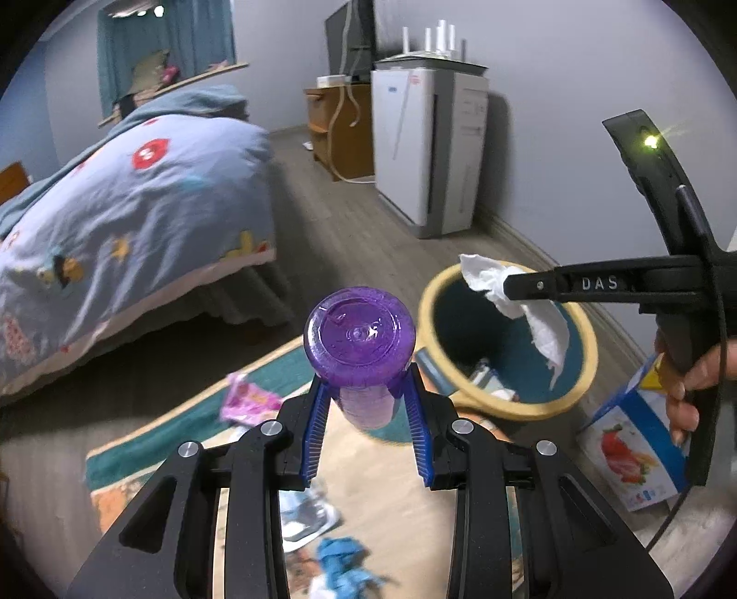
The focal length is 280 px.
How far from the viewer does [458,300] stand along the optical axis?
1.396 ft

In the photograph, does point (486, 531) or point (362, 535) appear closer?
point (486, 531)

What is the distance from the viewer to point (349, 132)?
115.1cm

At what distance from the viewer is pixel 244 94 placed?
77.78 inches

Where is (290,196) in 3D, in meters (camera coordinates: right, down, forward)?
(-0.370, -0.516, 1.246)

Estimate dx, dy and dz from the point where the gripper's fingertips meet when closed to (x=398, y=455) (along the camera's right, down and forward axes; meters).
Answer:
(0.031, 0.119, 0.126)

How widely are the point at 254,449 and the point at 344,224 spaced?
1.02 meters

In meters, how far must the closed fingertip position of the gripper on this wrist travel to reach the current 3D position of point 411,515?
0.19

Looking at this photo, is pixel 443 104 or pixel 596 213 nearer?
pixel 596 213

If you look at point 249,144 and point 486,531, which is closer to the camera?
point 486,531

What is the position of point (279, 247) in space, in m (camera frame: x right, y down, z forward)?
(-0.309, -0.196, 0.933)

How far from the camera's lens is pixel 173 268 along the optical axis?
361mm

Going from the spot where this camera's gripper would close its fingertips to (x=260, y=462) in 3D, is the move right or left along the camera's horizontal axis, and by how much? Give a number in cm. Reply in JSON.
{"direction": "left", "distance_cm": 2.8}

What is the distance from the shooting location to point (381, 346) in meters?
0.10

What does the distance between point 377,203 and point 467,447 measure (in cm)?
116.4

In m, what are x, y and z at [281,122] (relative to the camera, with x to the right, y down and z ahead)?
(-0.883, -1.837, 2.334)

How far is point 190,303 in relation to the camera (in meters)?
0.47

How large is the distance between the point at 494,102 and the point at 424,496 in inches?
39.75

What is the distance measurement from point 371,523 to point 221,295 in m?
0.45

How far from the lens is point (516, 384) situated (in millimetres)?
499

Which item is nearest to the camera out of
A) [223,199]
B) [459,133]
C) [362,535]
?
[362,535]

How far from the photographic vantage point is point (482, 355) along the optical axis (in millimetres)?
533

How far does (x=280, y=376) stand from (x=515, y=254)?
0.85 meters

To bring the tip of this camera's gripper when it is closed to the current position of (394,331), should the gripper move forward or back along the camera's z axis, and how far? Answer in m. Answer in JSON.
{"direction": "back", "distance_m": 0.024}

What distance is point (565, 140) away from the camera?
51.5cm

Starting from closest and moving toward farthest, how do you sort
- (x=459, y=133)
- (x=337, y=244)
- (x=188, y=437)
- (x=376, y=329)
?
1. (x=376, y=329)
2. (x=188, y=437)
3. (x=459, y=133)
4. (x=337, y=244)

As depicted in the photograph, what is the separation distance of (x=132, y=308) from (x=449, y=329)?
561mm
